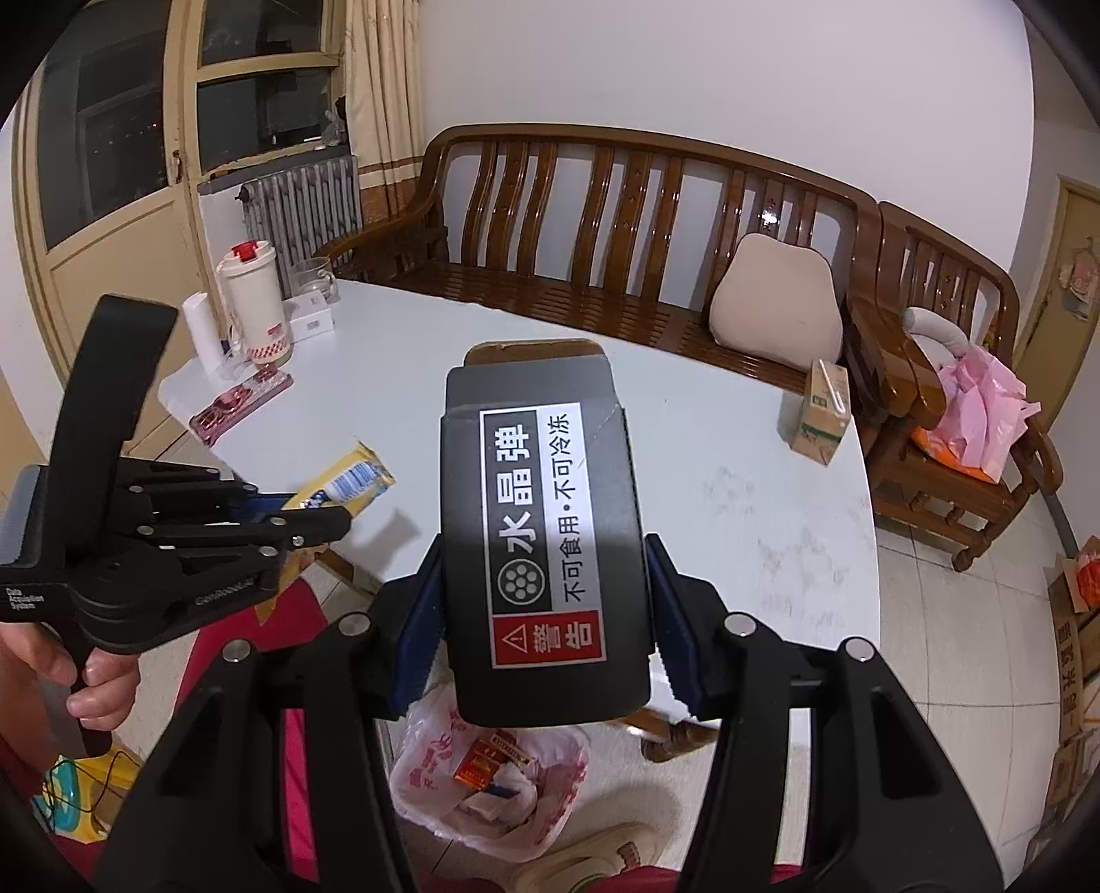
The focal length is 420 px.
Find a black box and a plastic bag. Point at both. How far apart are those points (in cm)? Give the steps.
Black box: pixel (544, 559), depth ≈ 10.0 cm
Plastic bag: pixel (425, 792), depth ≈ 42.5 cm
Gap across the image ≈ 50.1 cm
Depth gap = 42.5 - 10.0 = 32.5 cm
Total distance = sqrt(gap across the image^2 + depth gap^2) = sqrt(50.1^2 + 32.5^2) = 59.7 cm
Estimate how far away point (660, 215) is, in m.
1.229
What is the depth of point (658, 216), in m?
1.233
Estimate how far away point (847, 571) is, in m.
0.326
